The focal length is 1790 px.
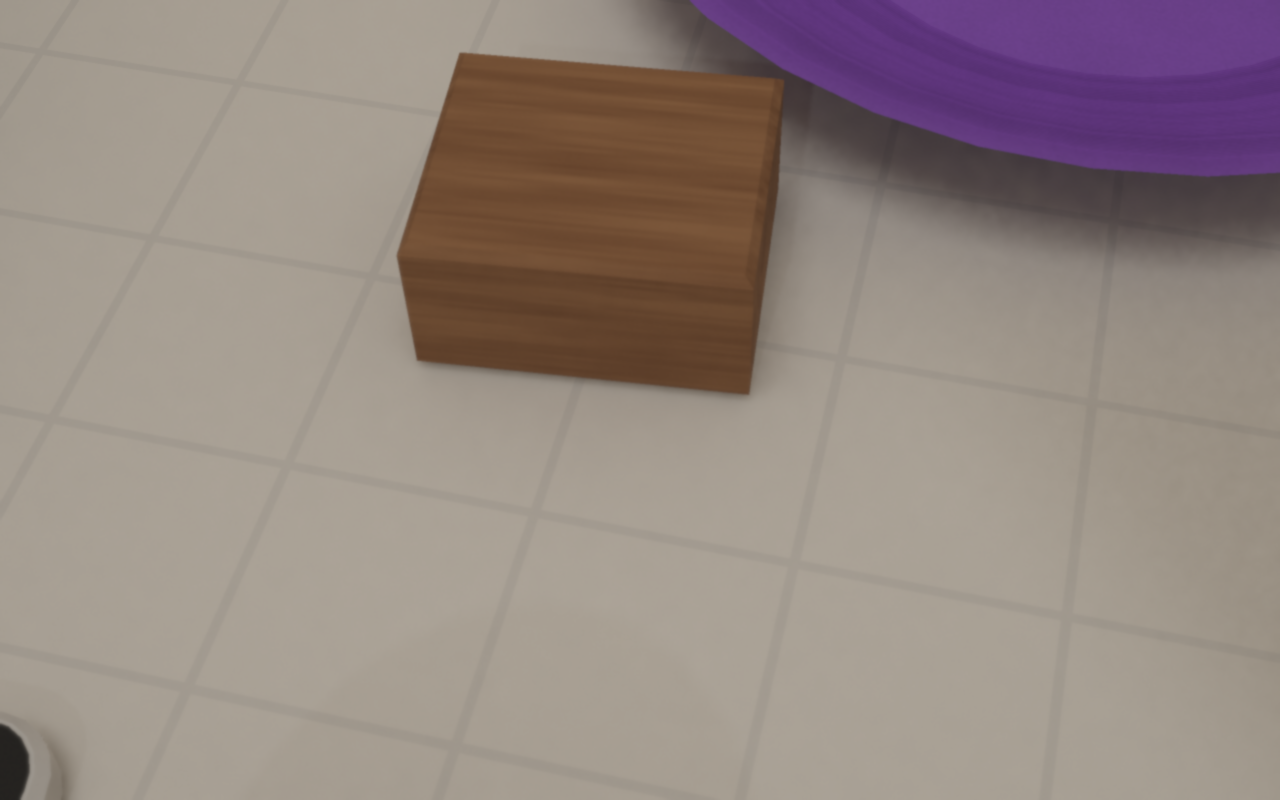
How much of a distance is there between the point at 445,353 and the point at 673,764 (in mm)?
71

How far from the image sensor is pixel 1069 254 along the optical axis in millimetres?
271

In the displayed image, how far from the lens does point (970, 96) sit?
10.68 inches

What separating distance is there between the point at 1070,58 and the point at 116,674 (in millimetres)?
176

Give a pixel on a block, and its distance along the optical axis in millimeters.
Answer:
(595, 222), 243 millimeters

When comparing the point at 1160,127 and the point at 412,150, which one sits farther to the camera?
the point at 412,150

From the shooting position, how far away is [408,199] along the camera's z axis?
0.923 feet

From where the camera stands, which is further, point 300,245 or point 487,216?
point 300,245

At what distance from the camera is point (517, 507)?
245 millimetres

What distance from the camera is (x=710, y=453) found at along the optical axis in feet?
0.82

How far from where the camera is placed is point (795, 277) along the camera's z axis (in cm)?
27.0

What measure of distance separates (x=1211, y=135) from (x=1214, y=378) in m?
0.04

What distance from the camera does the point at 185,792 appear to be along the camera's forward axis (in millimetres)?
221

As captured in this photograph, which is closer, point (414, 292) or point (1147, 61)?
point (414, 292)

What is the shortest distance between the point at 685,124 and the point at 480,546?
0.07 metres

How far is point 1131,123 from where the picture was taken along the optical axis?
0.879ft

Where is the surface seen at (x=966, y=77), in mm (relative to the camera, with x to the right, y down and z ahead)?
(51, -50, 280)

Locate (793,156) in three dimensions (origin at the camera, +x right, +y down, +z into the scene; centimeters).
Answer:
(2.4, -3.9, 28.5)
